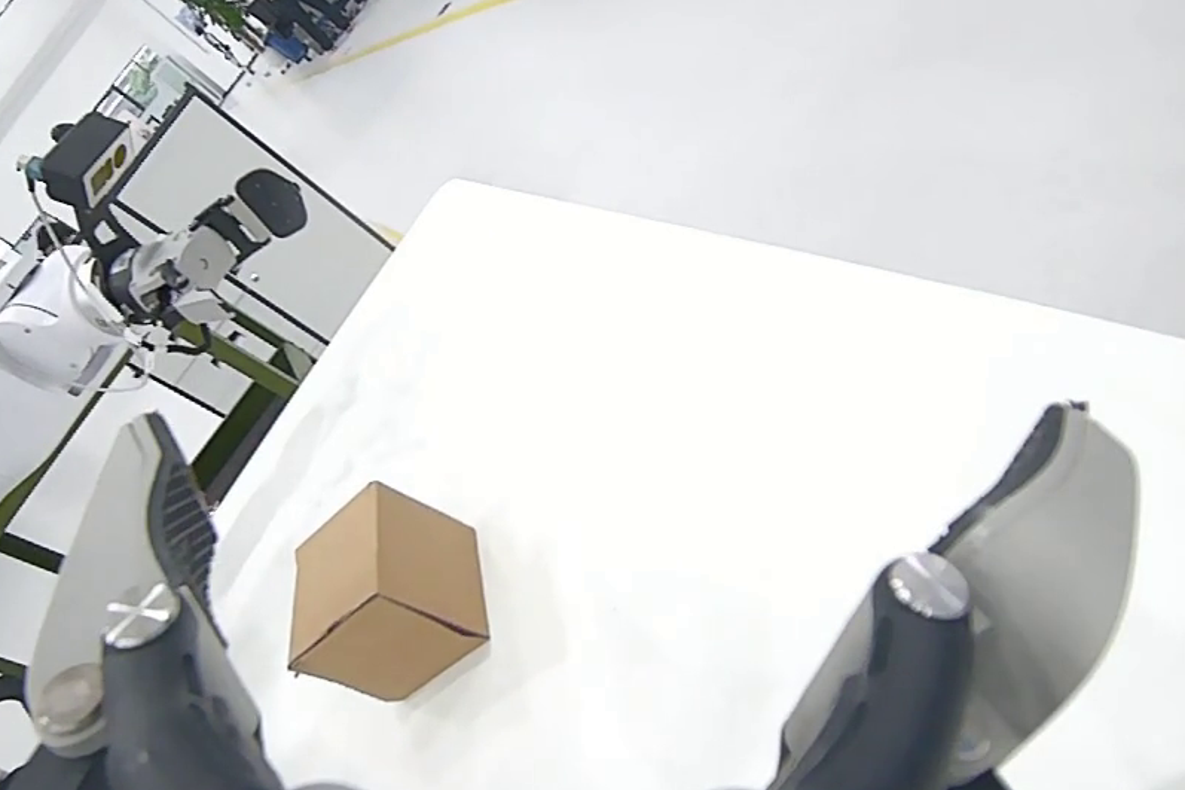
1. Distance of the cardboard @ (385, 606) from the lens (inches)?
14.6
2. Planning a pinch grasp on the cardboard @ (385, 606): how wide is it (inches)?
4.4
